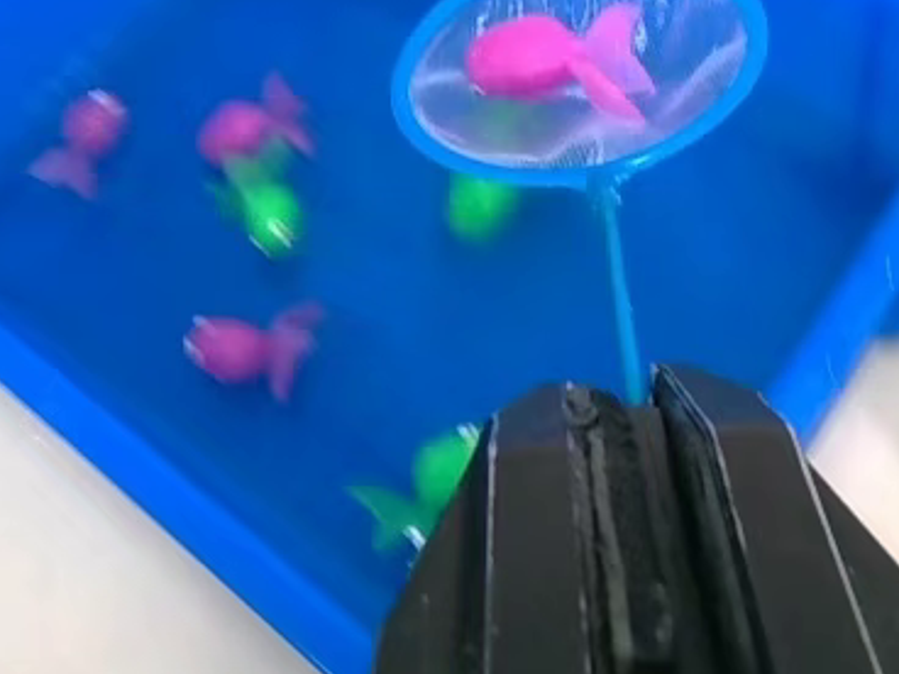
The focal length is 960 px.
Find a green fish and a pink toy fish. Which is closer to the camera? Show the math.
Green fish: pixel (406, 516), depth ≈ 22.8 cm
Pink toy fish: pixel (526, 57), depth ≈ 19.5 cm
Depths: 19.5 < 22.8
Closer: pink toy fish
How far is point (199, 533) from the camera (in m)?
0.180
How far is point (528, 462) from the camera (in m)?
0.071
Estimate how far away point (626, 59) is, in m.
0.194
